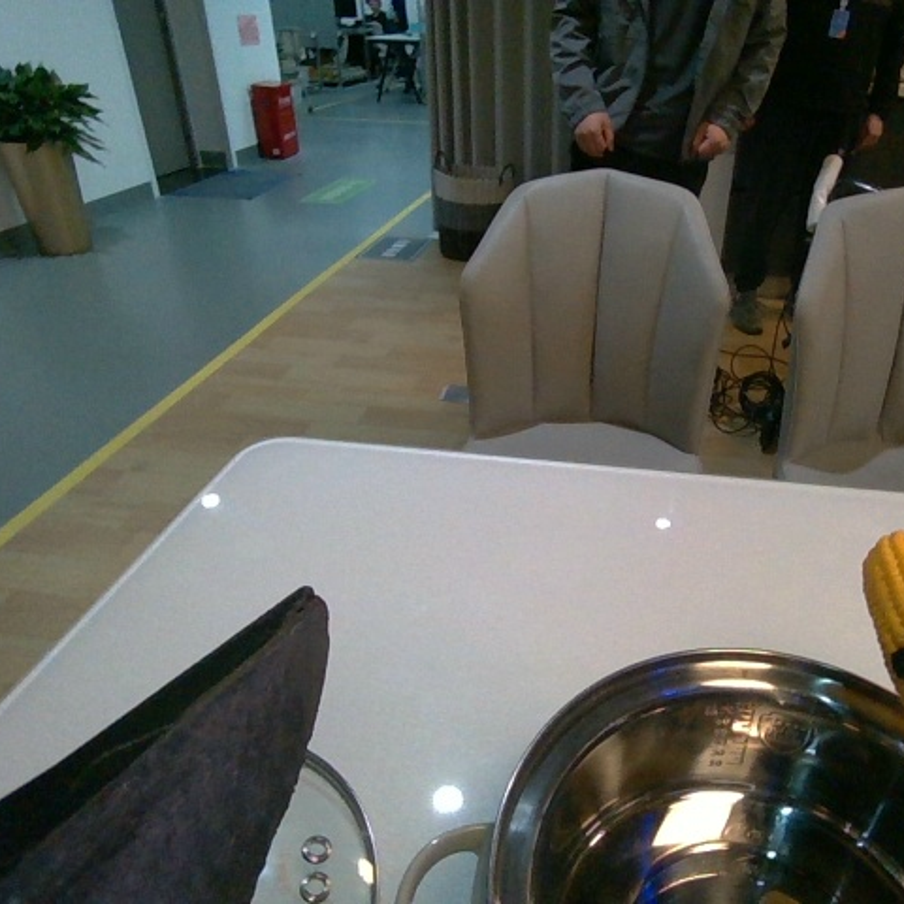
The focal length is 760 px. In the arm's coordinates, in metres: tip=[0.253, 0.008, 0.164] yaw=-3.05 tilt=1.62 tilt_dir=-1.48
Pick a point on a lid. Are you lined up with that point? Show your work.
Lid: pixel (324, 850)
Going straight down, the gripper lands: below the picture
Offset right in the picture ≈ -0.141 m
Offset up in the picture ≈ 0.207 m
Picture right, in the arm's axes = (cos(yaw), sin(yaw)) = (cos(-3.05), sin(-3.05)) = (-0.996, -0.091)
Picture up, in the arm's axes = (-sin(yaw), cos(yaw)) = (0.091, -0.996)
Move = offset right × picture right + offset up × picture up = -0.141 × (-0.996, -0.091) + 0.207 × (0.091, -0.996) = (0.159, -0.193) m
Target = tip + move = (0.253, 0.008) + (0.159, -0.193) = (0.412, -0.185) m
Distance to move = √(0.159² + (-0.193)²) = 0.250 m
Lined up (within 0.02 m)? 0.250 ≥ 0.02, so no
